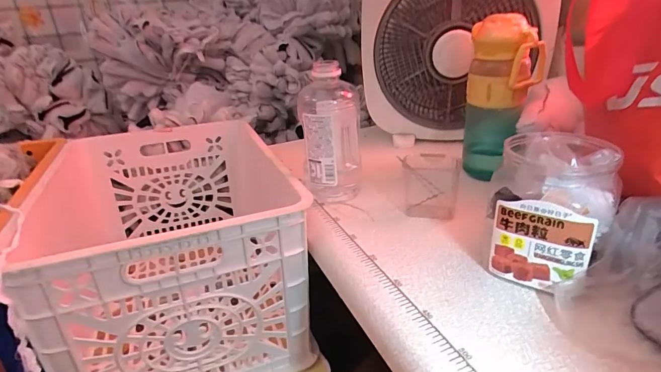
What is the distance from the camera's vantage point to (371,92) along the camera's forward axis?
785 millimetres

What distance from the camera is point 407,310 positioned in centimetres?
36.7

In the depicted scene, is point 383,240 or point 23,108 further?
point 23,108

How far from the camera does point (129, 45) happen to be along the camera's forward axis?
101.4 cm

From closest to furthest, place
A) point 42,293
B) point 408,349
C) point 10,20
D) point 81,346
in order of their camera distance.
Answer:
point 408,349 → point 42,293 → point 81,346 → point 10,20

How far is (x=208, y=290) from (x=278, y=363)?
0.178m

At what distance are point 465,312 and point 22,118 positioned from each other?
4.144 ft

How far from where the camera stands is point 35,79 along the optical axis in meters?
1.085

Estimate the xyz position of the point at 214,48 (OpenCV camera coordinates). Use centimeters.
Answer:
(-34.1, -40.7, 113.3)

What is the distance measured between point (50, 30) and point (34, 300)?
1343mm

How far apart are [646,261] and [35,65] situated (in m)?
1.406

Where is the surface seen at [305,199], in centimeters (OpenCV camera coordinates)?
(-3.1, 1.7, 47.3)

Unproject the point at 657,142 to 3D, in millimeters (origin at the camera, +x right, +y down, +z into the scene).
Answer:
(277, -37, 326)

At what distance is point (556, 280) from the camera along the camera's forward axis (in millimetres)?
356

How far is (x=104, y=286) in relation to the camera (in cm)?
41.1

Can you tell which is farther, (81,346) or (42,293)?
(81,346)

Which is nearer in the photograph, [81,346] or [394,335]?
[394,335]

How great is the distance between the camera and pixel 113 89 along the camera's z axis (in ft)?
3.651

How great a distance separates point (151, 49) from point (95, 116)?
0.332 m

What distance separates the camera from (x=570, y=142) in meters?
0.372

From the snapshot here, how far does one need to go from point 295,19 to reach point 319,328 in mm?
854

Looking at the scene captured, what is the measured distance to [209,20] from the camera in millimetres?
1040

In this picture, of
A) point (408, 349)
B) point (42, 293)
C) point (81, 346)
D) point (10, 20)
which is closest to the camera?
point (408, 349)
